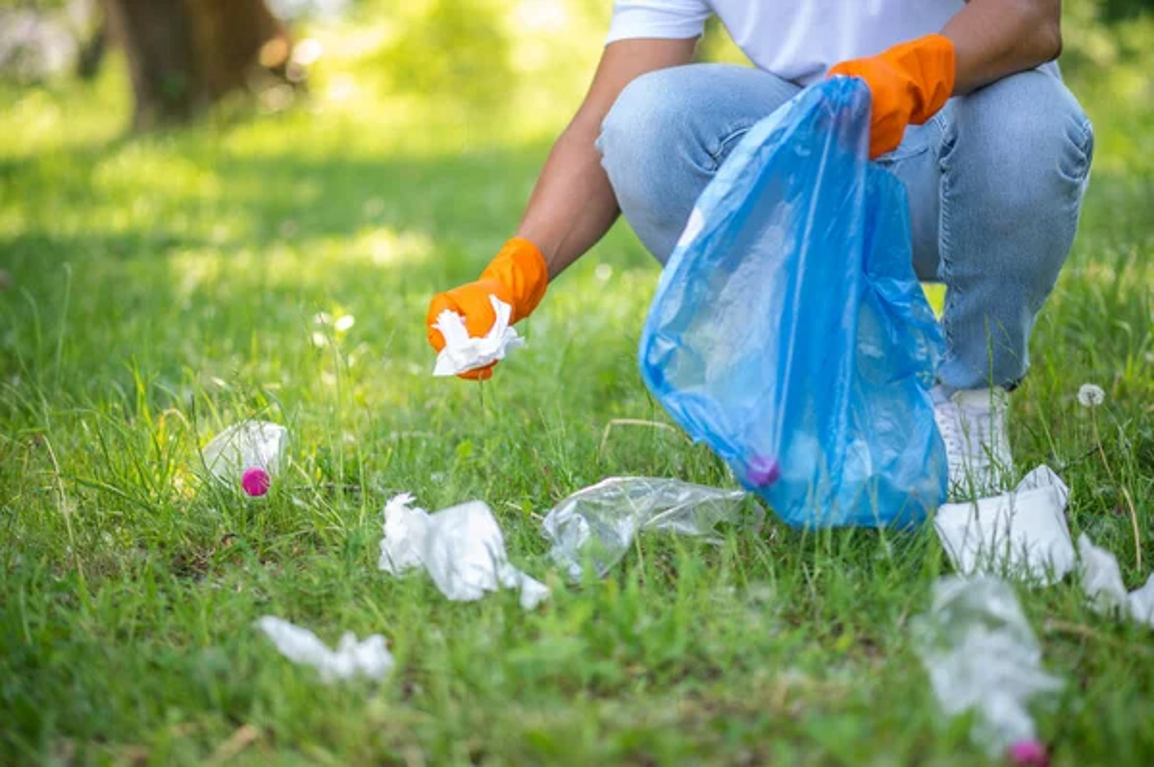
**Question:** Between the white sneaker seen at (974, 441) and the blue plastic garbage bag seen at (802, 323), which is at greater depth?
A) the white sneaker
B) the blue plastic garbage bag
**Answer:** A

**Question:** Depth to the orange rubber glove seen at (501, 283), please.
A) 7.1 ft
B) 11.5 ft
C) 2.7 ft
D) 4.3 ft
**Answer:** A

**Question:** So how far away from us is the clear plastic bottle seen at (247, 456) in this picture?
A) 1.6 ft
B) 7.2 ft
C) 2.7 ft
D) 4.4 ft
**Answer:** B

